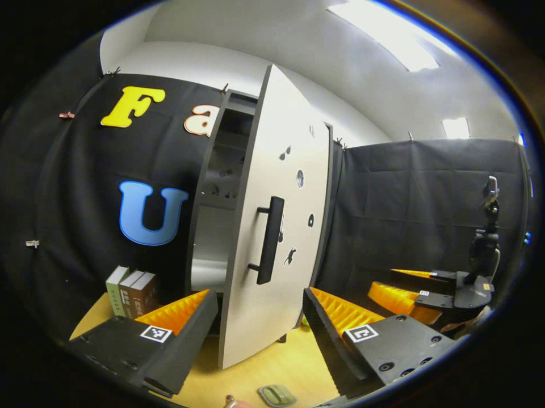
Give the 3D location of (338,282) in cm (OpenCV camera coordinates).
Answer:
(50.0, 65.8, 118.0)

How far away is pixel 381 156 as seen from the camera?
46.13 inches

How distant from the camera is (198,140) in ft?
2.777

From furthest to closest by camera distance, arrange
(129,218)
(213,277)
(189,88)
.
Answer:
(189,88) → (129,218) → (213,277)

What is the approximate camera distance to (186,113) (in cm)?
80.4

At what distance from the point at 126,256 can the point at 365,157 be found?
1745mm

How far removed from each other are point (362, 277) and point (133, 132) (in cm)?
170.3

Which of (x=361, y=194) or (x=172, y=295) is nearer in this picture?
(x=172, y=295)

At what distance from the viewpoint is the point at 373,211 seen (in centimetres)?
115.2

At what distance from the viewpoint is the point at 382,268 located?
971mm

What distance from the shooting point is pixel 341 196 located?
135.9 centimetres

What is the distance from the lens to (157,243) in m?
0.721

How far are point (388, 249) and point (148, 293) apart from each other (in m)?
1.288

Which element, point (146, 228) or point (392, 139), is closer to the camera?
point (146, 228)

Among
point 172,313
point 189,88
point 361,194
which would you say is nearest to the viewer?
point 172,313

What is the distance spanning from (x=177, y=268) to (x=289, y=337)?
0.644 meters

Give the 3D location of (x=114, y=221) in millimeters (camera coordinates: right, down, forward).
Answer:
(-724, 92, 605)

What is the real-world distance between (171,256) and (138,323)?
831 millimetres

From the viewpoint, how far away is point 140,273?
0.490 metres

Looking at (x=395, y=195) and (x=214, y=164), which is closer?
(x=214, y=164)

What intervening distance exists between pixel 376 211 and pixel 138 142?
1.516m

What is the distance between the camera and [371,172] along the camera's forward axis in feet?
4.042

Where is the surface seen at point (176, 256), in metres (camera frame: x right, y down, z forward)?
(-0.464, 0.294, 0.768)
